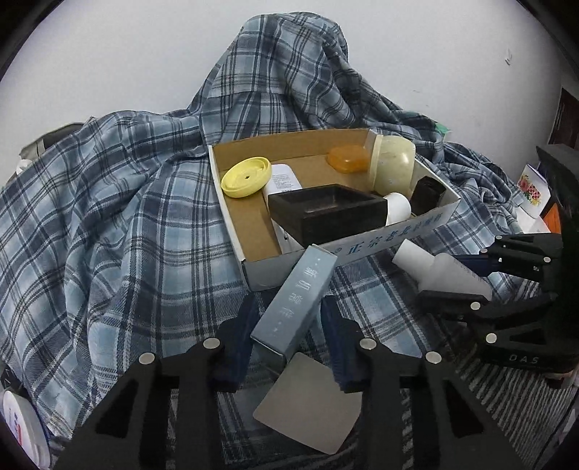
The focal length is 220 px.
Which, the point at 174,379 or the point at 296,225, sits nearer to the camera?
the point at 174,379

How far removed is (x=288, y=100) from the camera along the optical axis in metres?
0.275

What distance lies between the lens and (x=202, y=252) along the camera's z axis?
0.181m

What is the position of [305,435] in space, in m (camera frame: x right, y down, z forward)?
(0.008, 0.095, 0.080)

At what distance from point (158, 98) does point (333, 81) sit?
1.027 feet

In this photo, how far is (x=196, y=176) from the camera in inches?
9.03

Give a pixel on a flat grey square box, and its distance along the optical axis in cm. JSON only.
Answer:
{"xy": [311, 401], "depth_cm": 9.2}

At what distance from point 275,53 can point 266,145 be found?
5.31 inches

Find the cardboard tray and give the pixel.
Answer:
(397, 239)

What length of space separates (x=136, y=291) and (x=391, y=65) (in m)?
0.663

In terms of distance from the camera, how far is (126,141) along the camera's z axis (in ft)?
0.694

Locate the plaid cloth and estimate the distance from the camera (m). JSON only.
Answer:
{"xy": [109, 230], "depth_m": 0.175}

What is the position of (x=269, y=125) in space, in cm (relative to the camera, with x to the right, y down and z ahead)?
(-2.9, -16.8, 28.4)

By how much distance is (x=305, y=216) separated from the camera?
0.419 ft

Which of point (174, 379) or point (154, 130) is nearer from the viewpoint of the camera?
point (174, 379)

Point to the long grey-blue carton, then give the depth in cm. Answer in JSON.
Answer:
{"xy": [295, 301], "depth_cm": 10.5}

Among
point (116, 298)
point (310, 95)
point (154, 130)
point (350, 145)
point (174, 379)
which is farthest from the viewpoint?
point (350, 145)

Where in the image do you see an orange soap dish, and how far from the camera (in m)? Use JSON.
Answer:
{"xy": [347, 158], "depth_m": 0.268}

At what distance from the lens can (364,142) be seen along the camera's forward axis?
12.24 inches

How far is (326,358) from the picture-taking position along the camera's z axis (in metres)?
0.128

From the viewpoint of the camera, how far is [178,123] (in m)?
0.247

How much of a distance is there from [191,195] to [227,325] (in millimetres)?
167
